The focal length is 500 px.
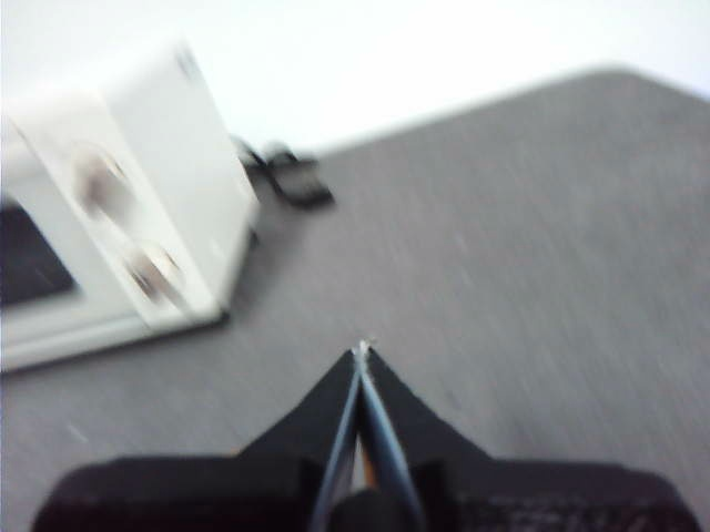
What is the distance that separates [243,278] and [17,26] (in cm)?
49.4

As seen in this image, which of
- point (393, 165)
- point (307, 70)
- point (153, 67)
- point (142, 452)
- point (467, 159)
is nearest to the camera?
point (142, 452)

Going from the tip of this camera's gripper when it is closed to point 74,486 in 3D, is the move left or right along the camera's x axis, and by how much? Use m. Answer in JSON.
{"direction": "left", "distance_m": 0.031}

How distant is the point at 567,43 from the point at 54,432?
0.76m

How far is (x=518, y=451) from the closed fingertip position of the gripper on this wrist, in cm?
17.8

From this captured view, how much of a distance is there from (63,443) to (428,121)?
60.9cm

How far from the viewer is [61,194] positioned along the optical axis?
35.1cm

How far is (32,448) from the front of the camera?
0.37m

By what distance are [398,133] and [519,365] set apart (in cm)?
50.2

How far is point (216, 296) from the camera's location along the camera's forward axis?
0.41 m

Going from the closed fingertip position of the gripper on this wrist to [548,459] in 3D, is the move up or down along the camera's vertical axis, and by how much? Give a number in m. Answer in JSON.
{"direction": "down", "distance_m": 0.077}

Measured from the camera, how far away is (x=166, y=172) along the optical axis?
0.38m

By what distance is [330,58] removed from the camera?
701 mm

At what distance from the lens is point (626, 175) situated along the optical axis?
479 millimetres

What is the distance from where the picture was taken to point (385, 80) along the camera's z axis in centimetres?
72.3

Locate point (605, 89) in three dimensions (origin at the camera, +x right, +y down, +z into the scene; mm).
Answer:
(323, -235, 674)

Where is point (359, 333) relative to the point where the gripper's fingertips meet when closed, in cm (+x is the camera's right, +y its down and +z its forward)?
(-0.3, 2.8, 25.3)

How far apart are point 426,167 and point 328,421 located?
1.806 feet

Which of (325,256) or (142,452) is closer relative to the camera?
(142,452)

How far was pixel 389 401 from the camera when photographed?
9.9 cm

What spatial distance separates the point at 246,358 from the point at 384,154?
0.39 metres

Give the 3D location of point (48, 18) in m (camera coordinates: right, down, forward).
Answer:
(-0.412, -0.322, 0.651)

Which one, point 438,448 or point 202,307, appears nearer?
point 438,448

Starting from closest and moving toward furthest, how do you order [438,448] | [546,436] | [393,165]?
[438,448] < [546,436] < [393,165]

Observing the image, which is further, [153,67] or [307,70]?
[307,70]

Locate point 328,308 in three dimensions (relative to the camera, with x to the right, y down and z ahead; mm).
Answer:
(-30, 38, 424)

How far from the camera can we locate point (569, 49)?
0.72 meters
